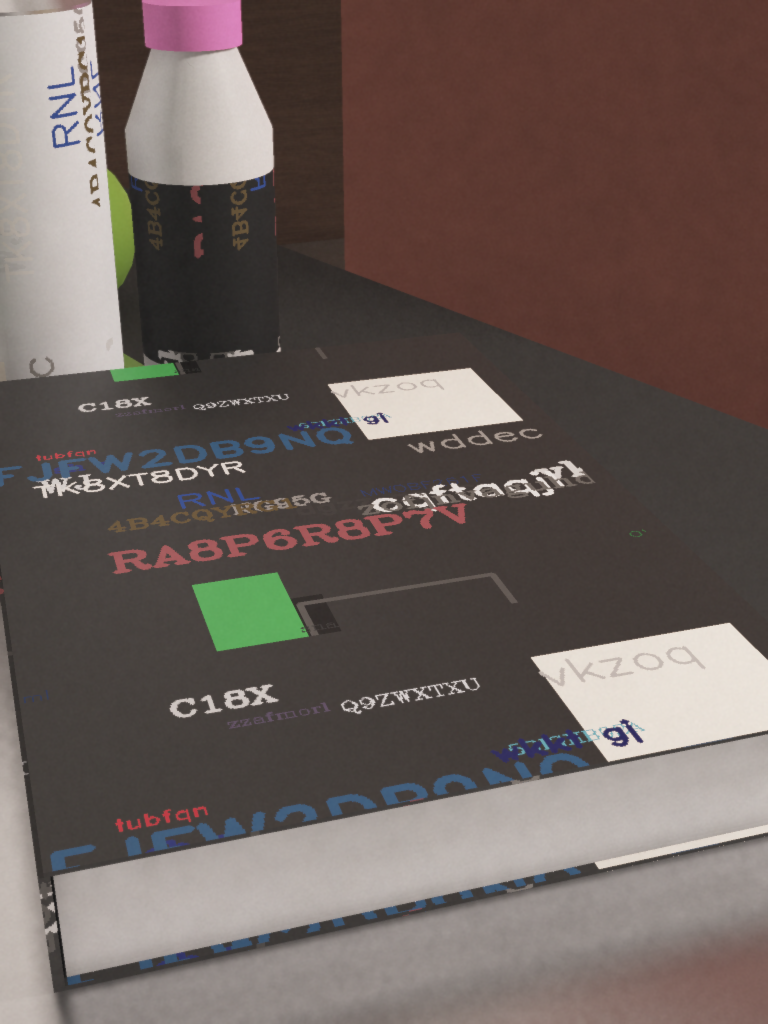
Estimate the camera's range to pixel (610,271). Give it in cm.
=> 71.3 cm
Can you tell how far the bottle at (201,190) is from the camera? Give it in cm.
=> 43.9 cm
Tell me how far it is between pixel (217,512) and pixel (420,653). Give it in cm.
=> 8.1 cm
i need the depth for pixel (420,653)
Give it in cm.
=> 29.0 cm
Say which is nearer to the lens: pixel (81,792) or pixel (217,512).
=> Pixel (81,792)
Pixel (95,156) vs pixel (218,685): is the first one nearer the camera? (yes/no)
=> No
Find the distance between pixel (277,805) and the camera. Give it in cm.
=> 24.6 cm
